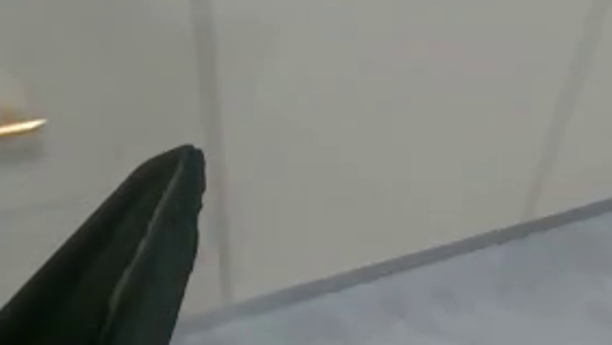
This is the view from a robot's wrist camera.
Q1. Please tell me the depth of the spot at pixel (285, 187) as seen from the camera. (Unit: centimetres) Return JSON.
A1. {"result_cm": 82.0}

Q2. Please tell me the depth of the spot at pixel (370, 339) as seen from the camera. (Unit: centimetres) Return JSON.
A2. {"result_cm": 93.1}

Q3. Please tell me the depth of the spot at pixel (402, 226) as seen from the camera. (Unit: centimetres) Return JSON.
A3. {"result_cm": 95.2}

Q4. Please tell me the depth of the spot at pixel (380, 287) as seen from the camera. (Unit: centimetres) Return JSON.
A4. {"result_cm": 97.5}

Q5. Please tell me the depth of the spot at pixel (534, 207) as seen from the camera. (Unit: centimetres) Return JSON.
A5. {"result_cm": 103.0}

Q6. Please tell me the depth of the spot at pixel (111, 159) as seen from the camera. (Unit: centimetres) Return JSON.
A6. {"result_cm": 70.7}

